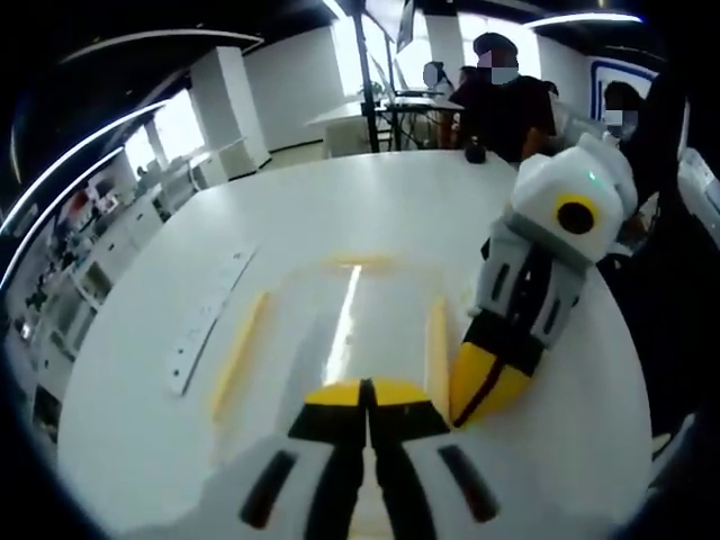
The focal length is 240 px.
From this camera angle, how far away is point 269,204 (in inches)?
21.06

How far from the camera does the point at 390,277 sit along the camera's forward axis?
0.975 ft

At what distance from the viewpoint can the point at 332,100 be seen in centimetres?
372.7

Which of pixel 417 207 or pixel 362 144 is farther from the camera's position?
pixel 362 144

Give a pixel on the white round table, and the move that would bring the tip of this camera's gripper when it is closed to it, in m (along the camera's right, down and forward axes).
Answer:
(372, 192), offset (0.022, -0.210, 0.355)

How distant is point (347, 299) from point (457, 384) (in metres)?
0.184

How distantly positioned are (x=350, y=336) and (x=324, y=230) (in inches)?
8.52

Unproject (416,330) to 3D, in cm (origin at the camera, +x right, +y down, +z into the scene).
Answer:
(5.5, 6.3, 23.6)

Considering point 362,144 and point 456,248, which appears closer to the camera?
point 456,248

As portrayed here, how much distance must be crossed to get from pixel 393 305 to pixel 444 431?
201 mm

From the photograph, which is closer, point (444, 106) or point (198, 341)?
point (198, 341)

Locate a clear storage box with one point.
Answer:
(338, 322)

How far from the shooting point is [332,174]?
1.975 feet

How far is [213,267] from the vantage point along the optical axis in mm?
382

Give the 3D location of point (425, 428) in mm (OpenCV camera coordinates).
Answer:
(22, 56, 68)

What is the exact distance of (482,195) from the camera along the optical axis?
1.373 ft

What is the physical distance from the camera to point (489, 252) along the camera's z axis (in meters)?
0.138

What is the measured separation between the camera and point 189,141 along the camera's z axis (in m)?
3.605

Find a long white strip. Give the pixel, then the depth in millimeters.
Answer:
[208, 322], 283 millimeters

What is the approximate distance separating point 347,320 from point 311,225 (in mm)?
224
